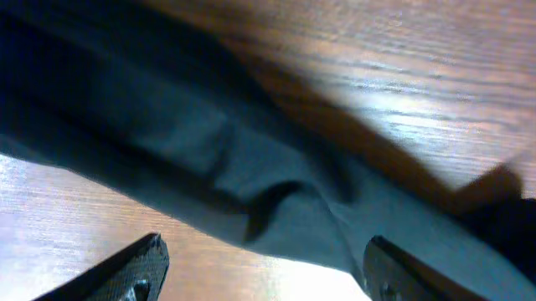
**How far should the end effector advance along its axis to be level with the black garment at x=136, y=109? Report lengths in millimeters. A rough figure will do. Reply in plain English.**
Around 46 millimeters to go.

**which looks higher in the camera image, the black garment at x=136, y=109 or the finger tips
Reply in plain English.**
In the camera image, the black garment at x=136, y=109 appears higher than the finger tips.

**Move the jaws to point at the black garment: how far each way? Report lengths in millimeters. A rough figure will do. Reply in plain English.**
Correction is 58 millimeters to the left and 37 millimeters up.

